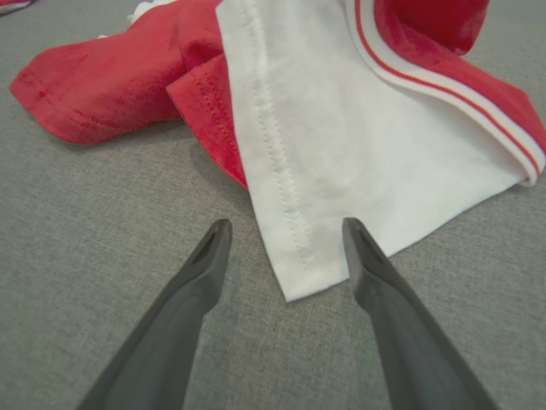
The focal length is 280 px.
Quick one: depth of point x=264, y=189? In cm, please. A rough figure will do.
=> 11 centimetres.
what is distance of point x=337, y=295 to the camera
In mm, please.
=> 104 millimetres.
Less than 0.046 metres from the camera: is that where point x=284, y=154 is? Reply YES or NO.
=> NO.
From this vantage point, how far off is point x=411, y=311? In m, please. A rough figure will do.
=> 0.07 metres.
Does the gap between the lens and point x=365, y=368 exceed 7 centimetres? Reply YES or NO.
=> YES.
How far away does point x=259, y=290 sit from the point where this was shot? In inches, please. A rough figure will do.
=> 4 inches.
